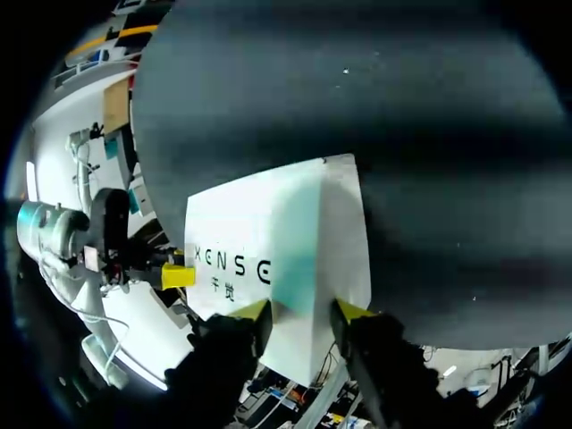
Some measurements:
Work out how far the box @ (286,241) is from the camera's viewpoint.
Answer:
about 0.106 m
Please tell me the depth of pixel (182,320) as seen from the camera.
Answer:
about 2.766 m
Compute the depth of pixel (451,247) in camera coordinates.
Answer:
about 0.104 m
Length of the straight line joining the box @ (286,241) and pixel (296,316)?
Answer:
about 0.044 m
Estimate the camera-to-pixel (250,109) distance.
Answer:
about 0.144 m
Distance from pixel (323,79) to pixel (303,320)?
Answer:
about 0.157 m
